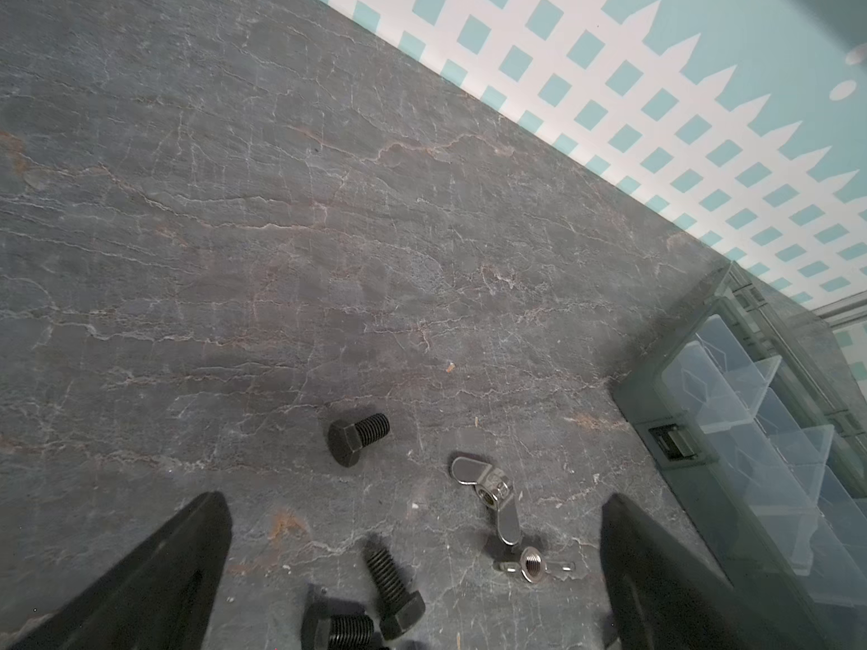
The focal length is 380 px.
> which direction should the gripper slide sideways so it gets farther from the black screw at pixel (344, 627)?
right
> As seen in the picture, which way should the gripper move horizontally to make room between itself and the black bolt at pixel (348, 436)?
right
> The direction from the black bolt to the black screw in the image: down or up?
down
